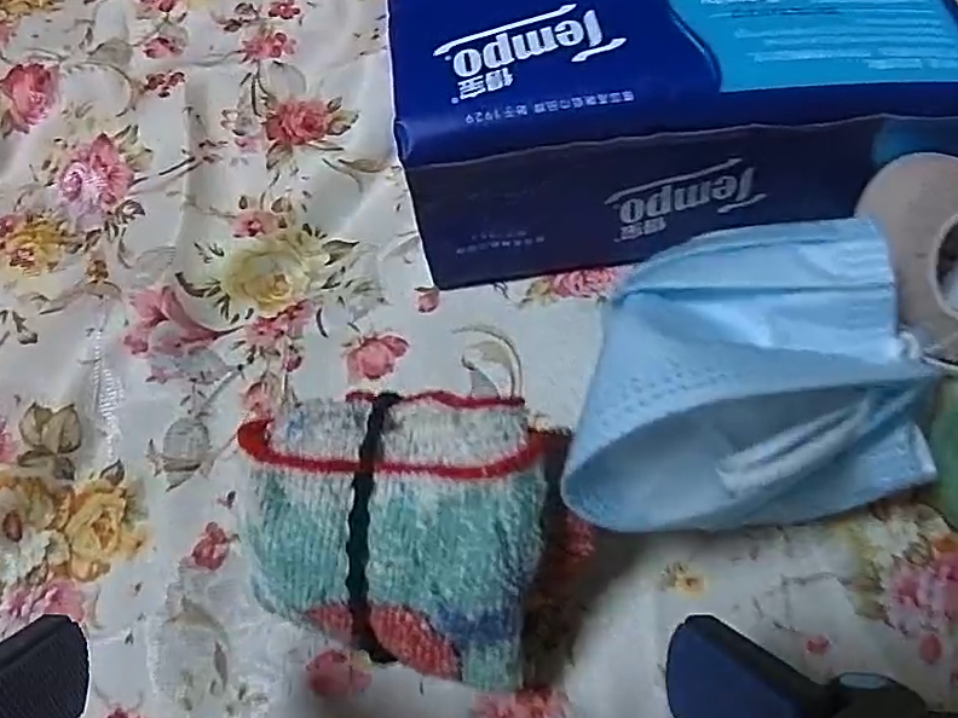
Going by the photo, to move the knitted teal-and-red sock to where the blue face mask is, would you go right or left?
right
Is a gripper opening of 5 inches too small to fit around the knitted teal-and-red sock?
no
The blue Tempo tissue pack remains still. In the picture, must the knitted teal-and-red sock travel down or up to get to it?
up
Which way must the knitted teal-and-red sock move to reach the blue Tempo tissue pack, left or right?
right
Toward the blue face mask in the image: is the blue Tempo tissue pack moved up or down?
down
